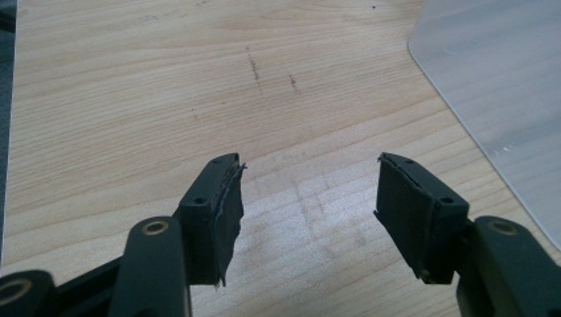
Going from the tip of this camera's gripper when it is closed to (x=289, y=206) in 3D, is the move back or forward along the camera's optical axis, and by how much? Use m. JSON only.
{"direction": "forward", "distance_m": 0.034}

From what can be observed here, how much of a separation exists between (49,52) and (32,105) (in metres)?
0.044

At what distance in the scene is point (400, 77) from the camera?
0.594 ft

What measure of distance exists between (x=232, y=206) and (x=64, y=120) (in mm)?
145

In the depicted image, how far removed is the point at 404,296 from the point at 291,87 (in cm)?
12.7

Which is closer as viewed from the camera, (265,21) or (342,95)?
(342,95)

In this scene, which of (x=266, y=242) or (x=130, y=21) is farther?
(x=130, y=21)

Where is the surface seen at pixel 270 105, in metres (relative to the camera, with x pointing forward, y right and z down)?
(0.173, -0.006, -0.032)

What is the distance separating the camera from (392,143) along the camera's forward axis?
0.161 meters

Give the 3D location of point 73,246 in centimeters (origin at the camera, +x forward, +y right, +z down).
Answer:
(13.9, -10.1, 4.4)

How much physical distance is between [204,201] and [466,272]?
65mm

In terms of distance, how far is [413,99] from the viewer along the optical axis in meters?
0.174

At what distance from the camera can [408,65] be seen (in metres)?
0.185

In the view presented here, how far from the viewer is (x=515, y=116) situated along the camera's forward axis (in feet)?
0.457

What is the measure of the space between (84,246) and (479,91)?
216mm

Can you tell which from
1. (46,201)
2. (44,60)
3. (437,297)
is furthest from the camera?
(44,60)

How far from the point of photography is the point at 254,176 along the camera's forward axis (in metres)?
0.154

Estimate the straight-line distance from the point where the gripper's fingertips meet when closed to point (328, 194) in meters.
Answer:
0.041

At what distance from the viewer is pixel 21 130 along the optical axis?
0.167 meters

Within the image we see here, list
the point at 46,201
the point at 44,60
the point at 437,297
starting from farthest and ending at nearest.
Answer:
the point at 44,60
the point at 46,201
the point at 437,297

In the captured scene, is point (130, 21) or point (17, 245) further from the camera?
point (130, 21)

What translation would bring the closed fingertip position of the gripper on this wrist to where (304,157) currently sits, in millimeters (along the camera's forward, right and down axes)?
(45, 3, -6)

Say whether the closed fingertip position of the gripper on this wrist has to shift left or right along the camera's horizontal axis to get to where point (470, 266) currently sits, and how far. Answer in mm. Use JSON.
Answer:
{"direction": "right", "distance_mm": 33}

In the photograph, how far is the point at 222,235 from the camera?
0.253ft

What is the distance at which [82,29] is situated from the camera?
0.660 feet

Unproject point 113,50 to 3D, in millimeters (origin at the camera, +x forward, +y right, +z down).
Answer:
(193, -113, -72)

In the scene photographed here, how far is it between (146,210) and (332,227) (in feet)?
0.311
